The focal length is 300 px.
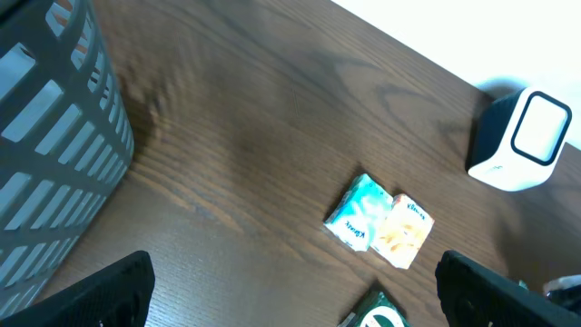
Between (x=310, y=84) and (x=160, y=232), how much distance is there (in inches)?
10.03

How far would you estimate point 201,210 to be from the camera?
319 mm

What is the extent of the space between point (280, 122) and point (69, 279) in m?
0.269

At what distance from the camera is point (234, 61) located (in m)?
0.372

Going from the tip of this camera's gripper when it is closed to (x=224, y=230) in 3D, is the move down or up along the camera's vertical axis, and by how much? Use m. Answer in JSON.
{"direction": "down", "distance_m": 0.038}

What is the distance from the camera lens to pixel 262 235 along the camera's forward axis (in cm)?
33.0

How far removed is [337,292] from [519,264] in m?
0.279

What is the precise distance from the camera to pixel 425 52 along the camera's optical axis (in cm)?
45.2

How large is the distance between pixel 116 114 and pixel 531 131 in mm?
471

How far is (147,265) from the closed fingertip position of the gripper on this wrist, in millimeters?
46

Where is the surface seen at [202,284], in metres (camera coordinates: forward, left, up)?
(0.303, 0.093, -0.124)

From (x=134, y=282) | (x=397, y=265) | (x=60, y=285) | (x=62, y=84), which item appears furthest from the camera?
(x=397, y=265)

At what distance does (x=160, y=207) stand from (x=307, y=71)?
248 mm

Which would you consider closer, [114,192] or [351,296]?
[114,192]

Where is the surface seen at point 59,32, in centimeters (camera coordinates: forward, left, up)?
(14.5, 11.6, 6.6)

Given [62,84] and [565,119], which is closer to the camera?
[62,84]

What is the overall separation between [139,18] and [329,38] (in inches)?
9.72

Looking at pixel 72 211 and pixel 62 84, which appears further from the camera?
pixel 72 211

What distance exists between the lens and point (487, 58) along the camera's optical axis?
0.420 meters

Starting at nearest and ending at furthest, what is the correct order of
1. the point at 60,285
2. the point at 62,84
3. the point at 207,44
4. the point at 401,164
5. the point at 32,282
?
the point at 62,84 → the point at 32,282 → the point at 60,285 → the point at 207,44 → the point at 401,164

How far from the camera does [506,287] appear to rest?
6.7 centimetres

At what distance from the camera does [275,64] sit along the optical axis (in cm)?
38.5

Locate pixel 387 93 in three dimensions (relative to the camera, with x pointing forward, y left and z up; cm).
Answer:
(42.1, -13.5, 10.2)

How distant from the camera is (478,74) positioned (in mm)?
451

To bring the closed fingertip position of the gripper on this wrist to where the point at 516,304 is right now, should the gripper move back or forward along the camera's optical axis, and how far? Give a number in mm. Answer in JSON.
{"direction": "back", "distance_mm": 34}

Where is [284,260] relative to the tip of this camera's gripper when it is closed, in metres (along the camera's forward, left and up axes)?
(0.234, 0.008, -0.073)

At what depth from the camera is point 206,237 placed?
31.4 centimetres
